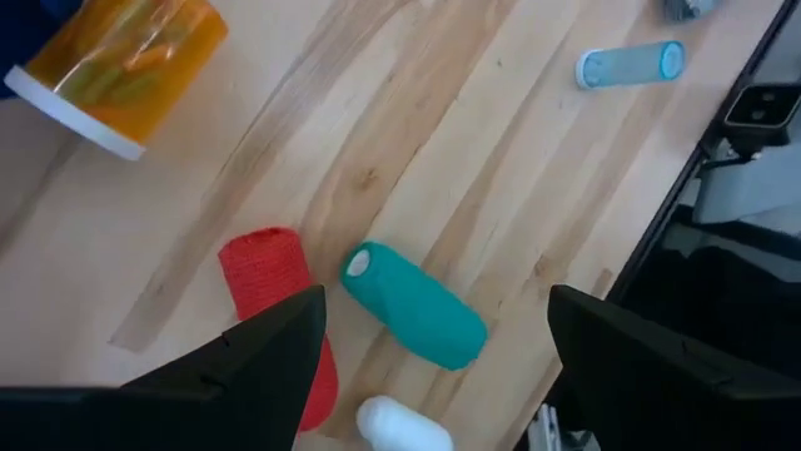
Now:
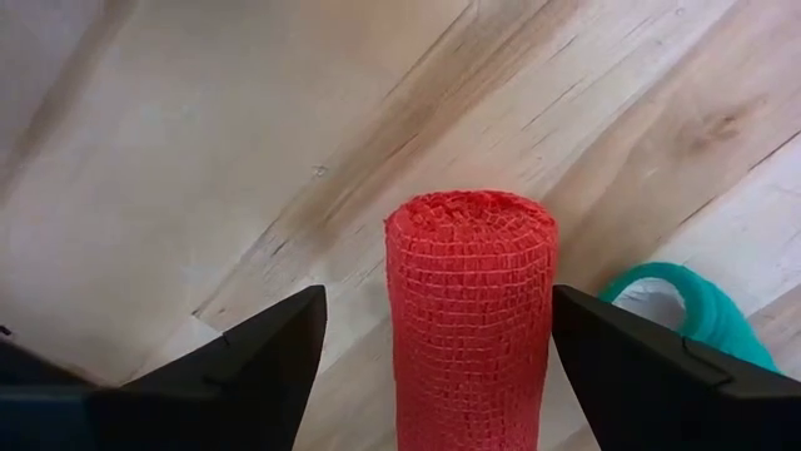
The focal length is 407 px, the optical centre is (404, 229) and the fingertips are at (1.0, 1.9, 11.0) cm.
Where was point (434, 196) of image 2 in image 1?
[241, 237]
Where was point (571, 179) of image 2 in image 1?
[310, 212]
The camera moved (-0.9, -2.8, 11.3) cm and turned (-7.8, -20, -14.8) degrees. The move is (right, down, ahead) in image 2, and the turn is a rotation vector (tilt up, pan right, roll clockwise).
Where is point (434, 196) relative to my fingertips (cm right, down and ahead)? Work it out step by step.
Same point in image 1: (241, 237)
Lens distortion: small
Corrected for the turn = (241, 237) rotated by (7.8, 20, 14.8) degrees = (399, 161)
Parallax in x = 399 - 434 = -35 px
Pixels from centre = 399 - 404 = -5 px
Depth = (focal length · move right - pixels from centre · move ahead) / parallax = (407 · (-0.9) - (-5) · 11.3) / (-35) = (-366.3 - (-56.5)) / (-35) = -309.8 / (-35) = 8.9 cm
Right of the camera = (x - centre x) · depth / focal length = (434 - 404) · 8.9 / 407 = 0.7 cm
Down from the camera = (y - centre y) · depth / focal length = (196 - 229) · 8.9 / 407 = -0.7 cm
From the fingertips = (right, down, depth) - fingertips = (0.7, -0.7, 8.9) - (1.0, 1.9, 11.0) = (-0.3, -2.6, -2.1) cm
If I closed now, would that point be between the fingertips? no
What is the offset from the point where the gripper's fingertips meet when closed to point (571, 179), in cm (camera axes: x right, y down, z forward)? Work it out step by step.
Same point in image 1: (310, 212)
Lens distortion: small
Corrected for the turn = (310, 212) rotated by (7.8, 20, 14.8) degrees = (467, 151)
Parallax in x = 467 - 571 = -104 px
Pixels from centre = 467 - 404 = 63 px
Depth = (focal length · move right - pixels from centre · move ahead) / parallax = (407 · (-0.9) - 63 · 11.3) / (-104) = (-366.3 - 711.9) / (-104) = -1078.2 / (-104) = 10.4 cm
Right of the camera = (x - centre x) · depth / focal length = (571 - 404) · 10.4 / 407 = 4.3 cm
Down from the camera = (y - centre y) · depth / focal length = (179 - 229) · 10.4 / 407 = -1.3 cm
From the fingertips = (right, down, depth) - fingertips = (4.3, -1.3, 10.4) - (1.0, 1.9, 11.0) = (3.3, -3.2, -0.6) cm
If I closed now, would that point be between the fingertips? no
